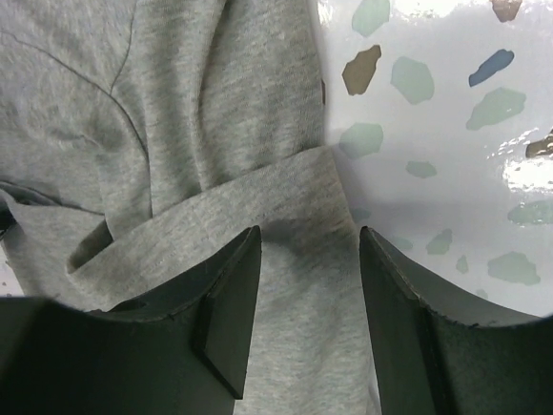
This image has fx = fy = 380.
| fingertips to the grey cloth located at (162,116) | 8 cm |
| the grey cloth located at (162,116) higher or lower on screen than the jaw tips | higher |
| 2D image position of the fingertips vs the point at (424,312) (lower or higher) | higher |
